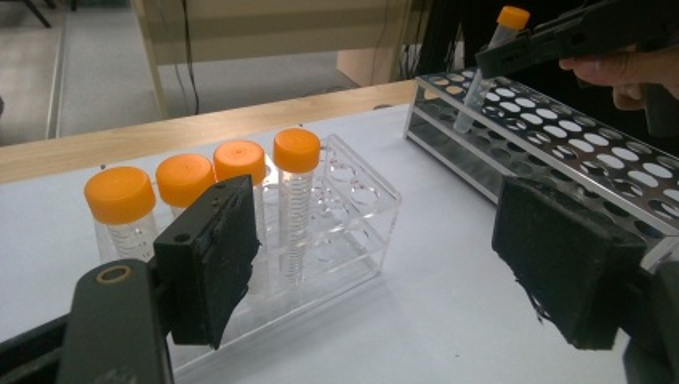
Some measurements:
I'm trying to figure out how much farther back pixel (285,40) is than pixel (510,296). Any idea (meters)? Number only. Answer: 1.255
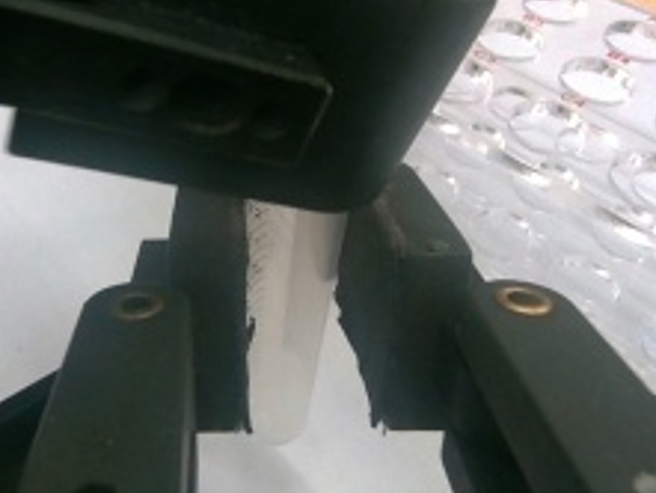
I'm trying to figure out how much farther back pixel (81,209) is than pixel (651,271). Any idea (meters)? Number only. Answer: 0.072
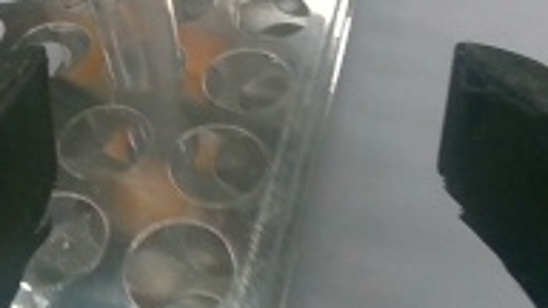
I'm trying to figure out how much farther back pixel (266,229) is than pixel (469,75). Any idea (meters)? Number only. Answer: 0.022
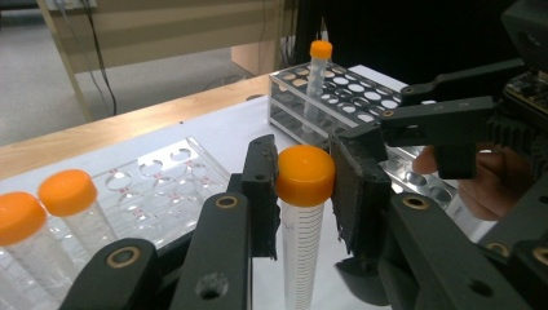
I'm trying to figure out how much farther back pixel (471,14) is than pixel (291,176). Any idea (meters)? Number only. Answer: 0.775
